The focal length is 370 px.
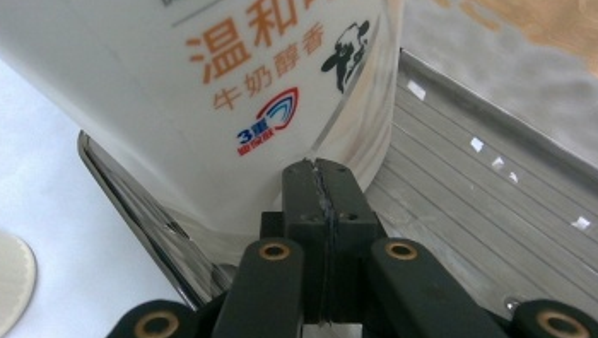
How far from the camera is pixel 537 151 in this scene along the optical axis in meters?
0.172

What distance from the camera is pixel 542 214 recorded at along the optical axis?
160 mm

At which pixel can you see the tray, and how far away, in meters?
(510, 212), 0.162 meters

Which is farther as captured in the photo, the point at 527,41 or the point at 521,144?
the point at 521,144

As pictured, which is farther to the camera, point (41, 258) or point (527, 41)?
point (41, 258)

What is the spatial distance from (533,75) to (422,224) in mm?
77

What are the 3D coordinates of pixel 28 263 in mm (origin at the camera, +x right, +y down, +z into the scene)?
(-131, 46, 172)

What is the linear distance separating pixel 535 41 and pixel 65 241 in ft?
0.749

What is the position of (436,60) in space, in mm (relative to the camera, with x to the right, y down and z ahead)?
(70, -56, 193)

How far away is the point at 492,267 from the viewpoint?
153 millimetres

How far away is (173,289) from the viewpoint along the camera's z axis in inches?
6.44

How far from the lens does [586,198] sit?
16.1 cm

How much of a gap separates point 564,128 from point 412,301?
0.491ft

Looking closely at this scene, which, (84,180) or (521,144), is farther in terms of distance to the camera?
(84,180)

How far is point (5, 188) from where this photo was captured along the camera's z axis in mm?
199

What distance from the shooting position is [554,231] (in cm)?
15.7

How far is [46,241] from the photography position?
0.181 m

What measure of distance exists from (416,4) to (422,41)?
0.020 metres
